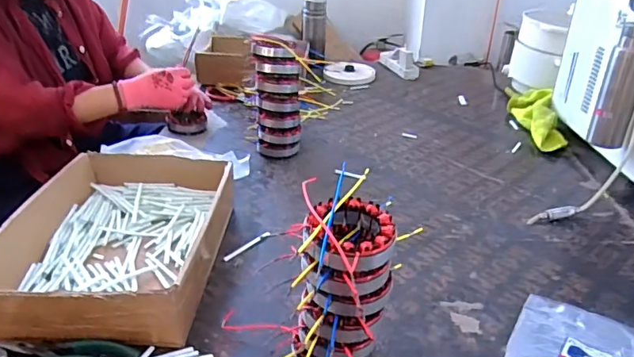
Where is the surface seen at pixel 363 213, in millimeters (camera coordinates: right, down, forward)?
(47, 34, 468)

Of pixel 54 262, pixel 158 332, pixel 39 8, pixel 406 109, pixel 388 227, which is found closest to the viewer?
pixel 388 227

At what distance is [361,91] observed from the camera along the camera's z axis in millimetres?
1336

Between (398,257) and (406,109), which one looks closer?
(398,257)

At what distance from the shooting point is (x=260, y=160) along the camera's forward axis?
94.6 cm

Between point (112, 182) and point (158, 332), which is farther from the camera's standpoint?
point (112, 182)

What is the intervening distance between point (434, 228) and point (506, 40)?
935mm

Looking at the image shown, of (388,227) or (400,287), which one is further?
(400,287)

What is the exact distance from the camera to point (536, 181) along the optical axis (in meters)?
0.908

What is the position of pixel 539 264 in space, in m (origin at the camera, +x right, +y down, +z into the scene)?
(0.332, 0.128, 0.688)

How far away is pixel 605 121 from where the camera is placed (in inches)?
32.11

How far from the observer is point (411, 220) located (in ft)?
2.599

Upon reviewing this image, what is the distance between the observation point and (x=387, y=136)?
1077mm

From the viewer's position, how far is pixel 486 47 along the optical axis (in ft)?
5.128

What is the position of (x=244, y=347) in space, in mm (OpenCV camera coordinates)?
(-83, 195, 551)

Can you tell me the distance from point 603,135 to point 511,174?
0.178m

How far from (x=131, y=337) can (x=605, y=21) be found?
987 millimetres

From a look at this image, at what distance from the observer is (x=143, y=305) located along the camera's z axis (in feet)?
1.703

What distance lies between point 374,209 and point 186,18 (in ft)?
4.455

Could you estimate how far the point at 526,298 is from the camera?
628 mm

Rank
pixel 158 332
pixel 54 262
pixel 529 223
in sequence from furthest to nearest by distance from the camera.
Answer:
1. pixel 529 223
2. pixel 54 262
3. pixel 158 332

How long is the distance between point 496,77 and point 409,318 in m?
1.038

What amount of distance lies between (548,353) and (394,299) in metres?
0.197
